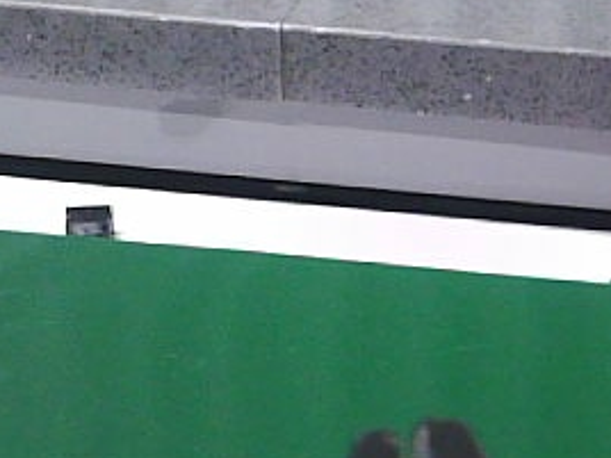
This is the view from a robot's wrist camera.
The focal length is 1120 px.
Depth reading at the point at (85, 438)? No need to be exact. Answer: 0.30 meters.
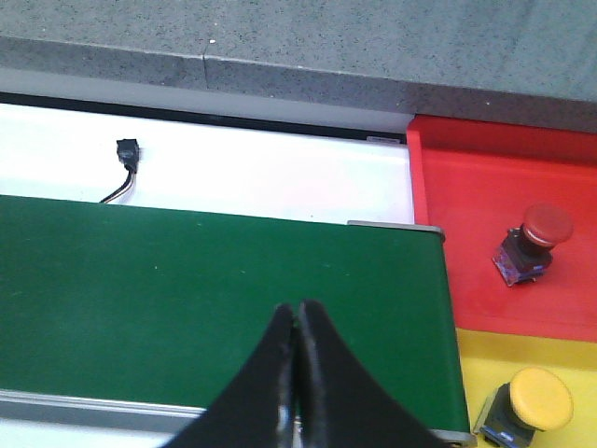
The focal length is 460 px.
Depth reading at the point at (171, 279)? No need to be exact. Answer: 0.33 meters.
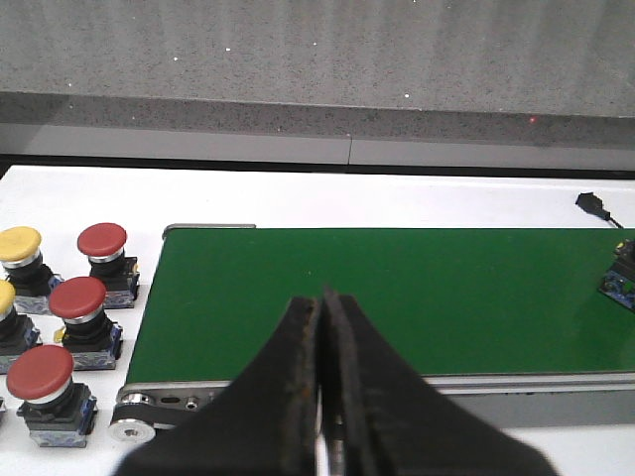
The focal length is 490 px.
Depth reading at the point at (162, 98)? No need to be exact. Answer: 0.55 meters.
